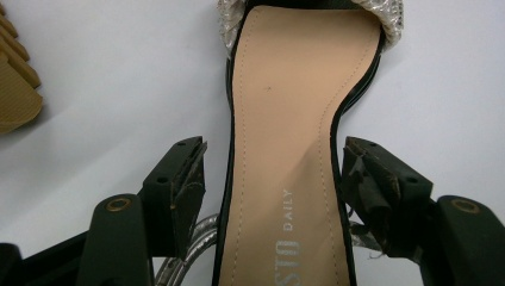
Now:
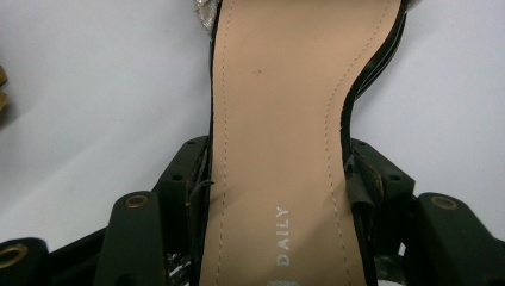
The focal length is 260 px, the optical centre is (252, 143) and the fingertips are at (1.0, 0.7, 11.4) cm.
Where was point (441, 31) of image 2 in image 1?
[407, 62]
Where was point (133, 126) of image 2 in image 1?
[158, 129]
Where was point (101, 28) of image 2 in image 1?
[129, 40]
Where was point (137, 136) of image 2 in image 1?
[161, 138]
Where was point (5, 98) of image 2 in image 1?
[41, 100]
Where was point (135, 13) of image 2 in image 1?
[160, 29]
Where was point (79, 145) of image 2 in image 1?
[107, 144]
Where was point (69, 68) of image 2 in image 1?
[99, 75]
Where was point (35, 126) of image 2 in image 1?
[67, 126]
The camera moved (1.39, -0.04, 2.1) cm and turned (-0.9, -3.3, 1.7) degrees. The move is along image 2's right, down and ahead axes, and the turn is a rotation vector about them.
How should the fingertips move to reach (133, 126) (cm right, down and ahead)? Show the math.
Match in image 1: (158, 129)
Lens distortion: small
With the camera's turn undone = (158, 129) rotated by (0.9, 3.3, -1.7) degrees = (174, 128)
Shift in x = 174 - 133 = 41 px
Pixels from centre = 174 - 252 = -78 px
Depth = (focal length · move right - pixels from centre · move ahead) / shift = (260 · 1.39 - (-78) · 2.1) / 41 = (361.4 - (-163.8)) / 41 = 525.2 / 41 = 12.8 cm
Right of the camera = (x - centre x) · depth / focal length = (133 - 252) · 12.8 / 260 = -5.9 cm
Down from the camera = (y - centre y) · depth / focal length = (126 - 143) · 12.8 / 260 = -0.8 cm
Offset = (right, down, depth) - fingertips = (-5.9, -0.8, 12.8) - (1.0, 0.7, 11.4) = (-6.9, -1.5, 1.4) cm
Would closing now pinch that exact spot? no
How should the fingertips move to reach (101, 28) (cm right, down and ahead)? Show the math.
Match in image 1: (129, 40)
Lens distortion: small
With the camera's turn undone = (129, 40) rotated by (0.9, 3.3, -1.7) degrees = (143, 41)
Shift in x = 143 - 101 = 42 px
Pixels from centre = 143 - 252 = -109 px
Depth = (focal length · move right - pixels from centre · move ahead) / shift = (260 · 1.39 - (-109) · 2.1) / 42 = (361.4 - (-228.9)) / 42 = 590.3 / 42 = 14.1 cm
Right of the camera = (x - centre x) · depth / focal length = (101 - 252) · 14.1 / 260 = -8.2 cm
Down from the camera = (y - centre y) · depth / focal length = (28 - 143) · 14.1 / 260 = -6.2 cm
Offset = (right, down, depth) - fingertips = (-8.2, -6.2, 14.1) - (1.0, 0.7, 11.4) = (-9.2, -6.9, 2.7) cm
Would closing now pinch that exact spot? no
